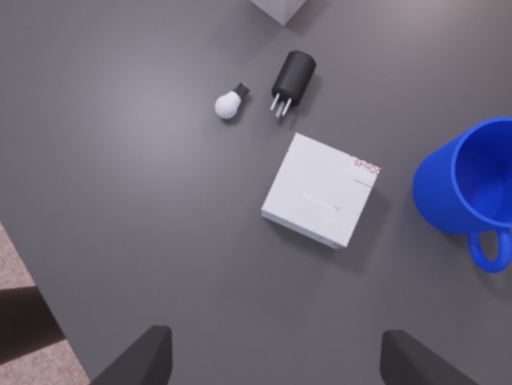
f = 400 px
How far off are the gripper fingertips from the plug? approx 31 centimetres
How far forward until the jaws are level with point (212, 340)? Around 25 centimetres to go.
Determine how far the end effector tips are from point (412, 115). Point (412, 115) is 36 centimetres away.
